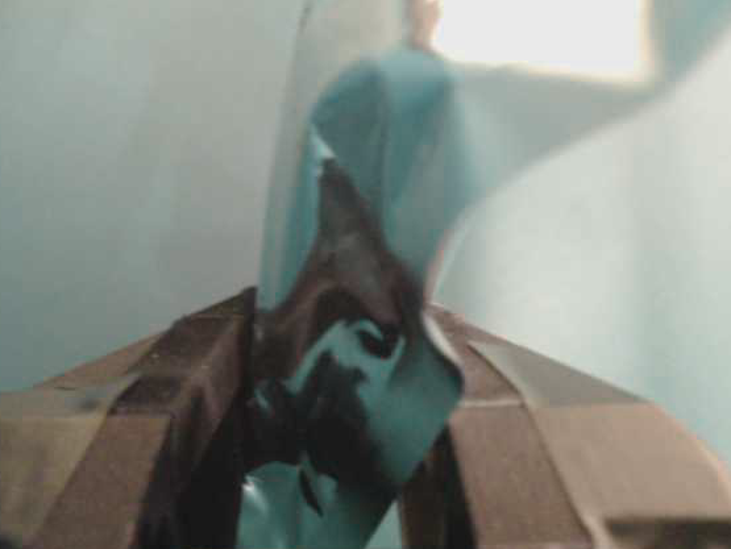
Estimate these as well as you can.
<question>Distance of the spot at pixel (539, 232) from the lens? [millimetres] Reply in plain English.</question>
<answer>The distance between the lens and the spot at pixel (539, 232) is 224 millimetres.</answer>
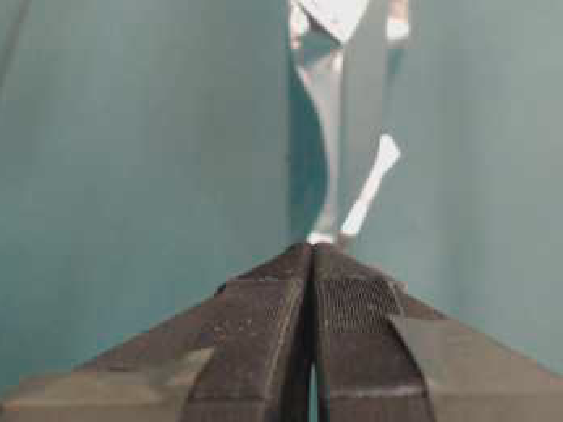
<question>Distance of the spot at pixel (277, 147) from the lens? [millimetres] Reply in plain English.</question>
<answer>The distance between the lens and the spot at pixel (277, 147) is 569 millimetres.</answer>
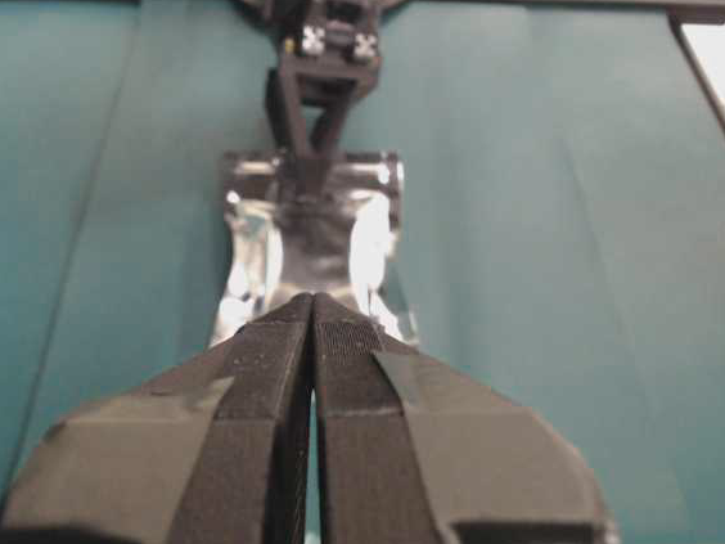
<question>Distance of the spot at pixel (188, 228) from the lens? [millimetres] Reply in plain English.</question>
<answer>The distance between the lens and the spot at pixel (188, 228) is 560 millimetres.</answer>
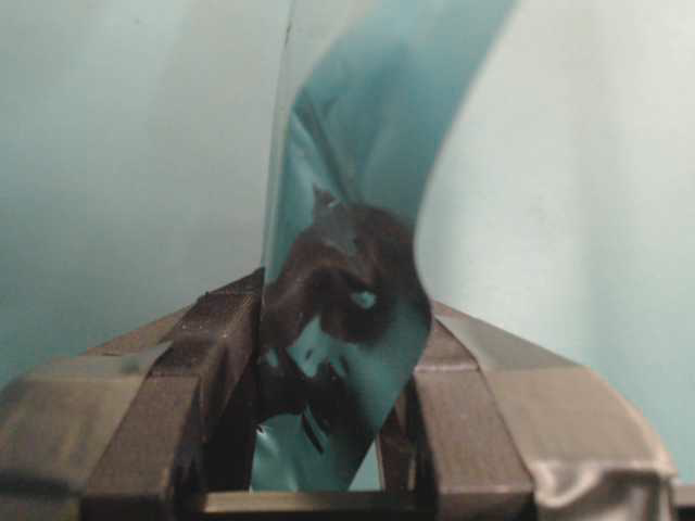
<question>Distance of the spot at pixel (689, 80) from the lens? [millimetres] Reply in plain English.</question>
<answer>The distance between the lens and the spot at pixel (689, 80) is 252 millimetres.</answer>
